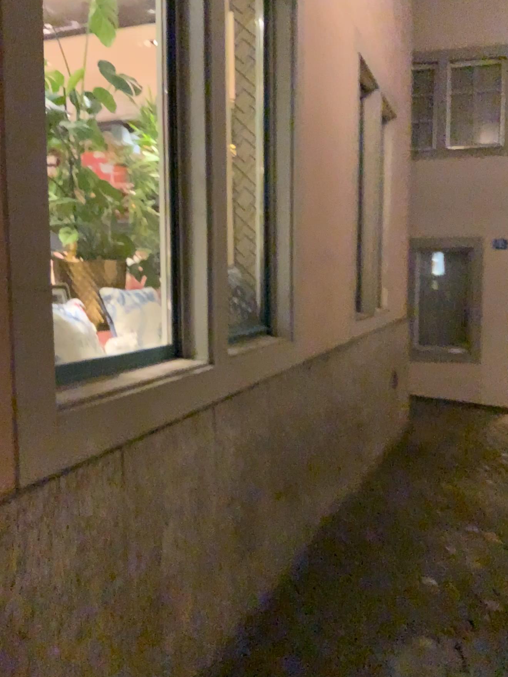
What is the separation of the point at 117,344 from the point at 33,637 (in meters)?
1.02

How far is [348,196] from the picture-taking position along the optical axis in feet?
14.6

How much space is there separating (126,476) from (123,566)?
9.6 inches

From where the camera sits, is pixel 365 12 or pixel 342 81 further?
pixel 365 12

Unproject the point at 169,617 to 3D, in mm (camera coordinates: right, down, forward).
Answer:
(-272, 899, 1994)

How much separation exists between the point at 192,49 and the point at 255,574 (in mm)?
2178

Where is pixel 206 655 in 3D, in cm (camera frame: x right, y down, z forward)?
(-17, 116, 227)

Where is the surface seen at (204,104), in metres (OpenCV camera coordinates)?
(-0.19, -0.88, 2.31)

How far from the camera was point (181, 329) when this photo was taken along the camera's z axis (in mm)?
2374

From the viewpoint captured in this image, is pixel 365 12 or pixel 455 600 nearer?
pixel 455 600

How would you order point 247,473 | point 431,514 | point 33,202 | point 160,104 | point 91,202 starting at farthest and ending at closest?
point 431,514, point 247,473, point 91,202, point 160,104, point 33,202

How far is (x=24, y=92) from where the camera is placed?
134 centimetres

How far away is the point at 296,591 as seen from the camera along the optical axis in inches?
123

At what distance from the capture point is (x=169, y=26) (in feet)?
7.41

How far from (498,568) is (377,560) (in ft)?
2.31

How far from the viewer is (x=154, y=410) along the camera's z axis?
76.2 inches

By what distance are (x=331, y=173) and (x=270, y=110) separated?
2.61 ft

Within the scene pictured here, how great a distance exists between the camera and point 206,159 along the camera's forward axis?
233 cm

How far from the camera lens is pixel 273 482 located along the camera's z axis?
296 centimetres

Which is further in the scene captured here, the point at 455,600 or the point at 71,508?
the point at 455,600

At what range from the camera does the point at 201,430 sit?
7.35ft

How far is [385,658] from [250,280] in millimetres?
1830

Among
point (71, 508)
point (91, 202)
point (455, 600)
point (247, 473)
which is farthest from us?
point (455, 600)
